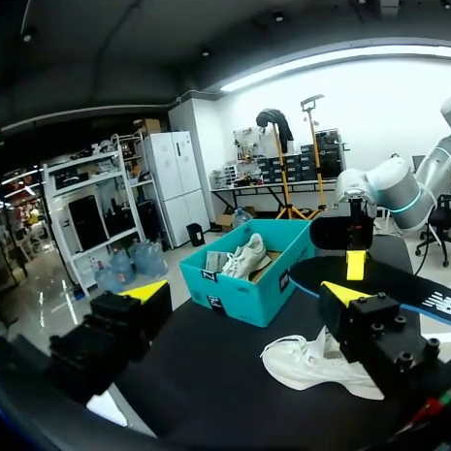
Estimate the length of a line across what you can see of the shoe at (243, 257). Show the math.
True span: about 10.1 cm
Edges: (236, 248), (254, 270)
Apparent span = sqrt((254 - 236)^2 + (270 - 248)^2) = 28 px
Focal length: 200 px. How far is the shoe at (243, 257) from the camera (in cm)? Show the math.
Distance from the camera = focal length * true span / apparent span = 200 * 10.1 / 28 = 72.1 cm
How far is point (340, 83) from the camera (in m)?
2.470
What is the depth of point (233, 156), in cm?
404.8
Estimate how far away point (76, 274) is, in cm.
203.9
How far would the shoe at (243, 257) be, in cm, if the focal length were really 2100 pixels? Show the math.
Distance from the camera = focal length * true span / apparent span = 2100 * 10.1 / 28 = 757.5 cm
